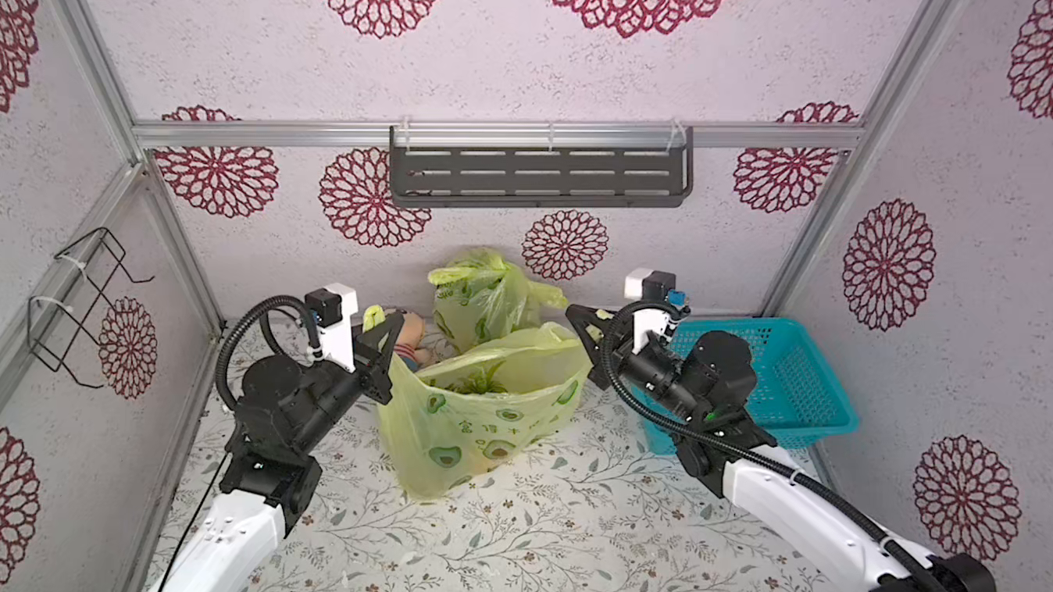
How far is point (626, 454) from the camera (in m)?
1.035
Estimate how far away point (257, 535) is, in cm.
52.7
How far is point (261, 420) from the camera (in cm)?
53.9
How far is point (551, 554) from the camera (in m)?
0.919
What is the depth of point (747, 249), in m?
1.151
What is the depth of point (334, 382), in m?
0.641
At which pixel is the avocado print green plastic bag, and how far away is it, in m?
(482, 297), 0.968 m
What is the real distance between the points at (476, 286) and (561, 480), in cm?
36.5
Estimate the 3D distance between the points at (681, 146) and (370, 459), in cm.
73.9
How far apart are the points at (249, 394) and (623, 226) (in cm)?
81.6
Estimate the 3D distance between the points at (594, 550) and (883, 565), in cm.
49.8
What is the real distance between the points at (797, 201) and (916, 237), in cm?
23.8
